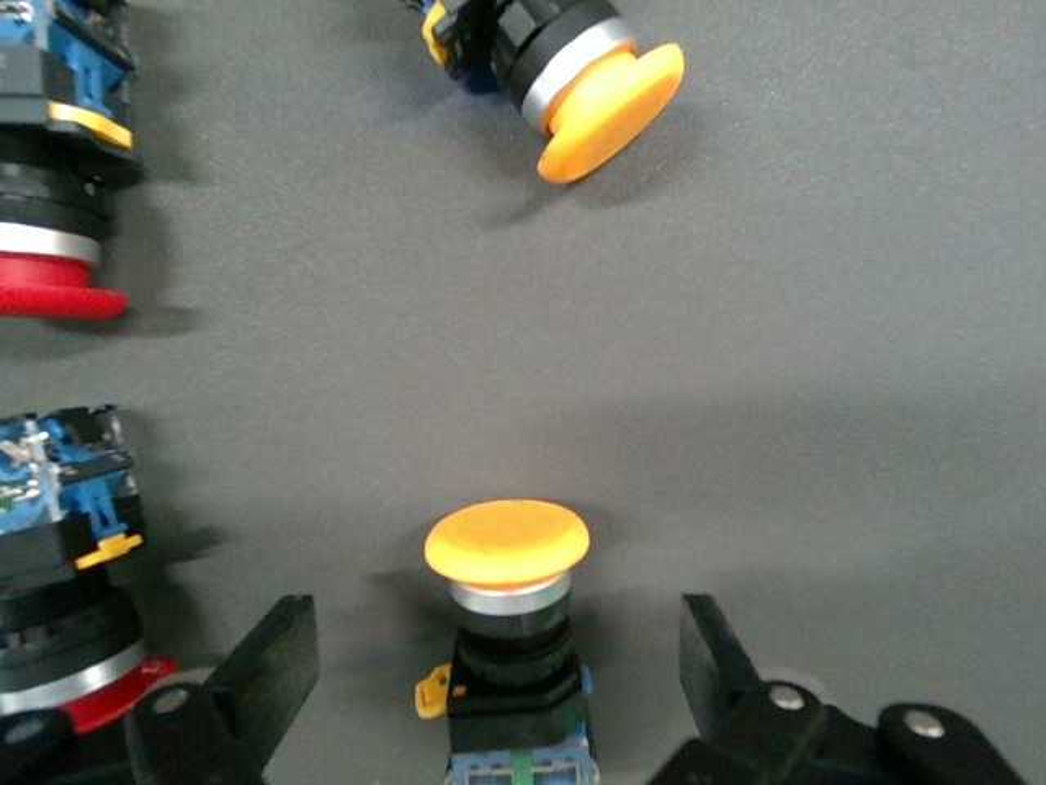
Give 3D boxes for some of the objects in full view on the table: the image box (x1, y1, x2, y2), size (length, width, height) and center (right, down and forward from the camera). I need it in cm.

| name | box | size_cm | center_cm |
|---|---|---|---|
| yellow push button | [538, 44, 685, 183] | [3.5, 1.6, 3.1] | [1.7, -6.0, 14.2] |
| yellow push button | [425, 500, 590, 589] | [3.8, 1.3, 2.8] | [-0.4, 3.6, 15.6] |

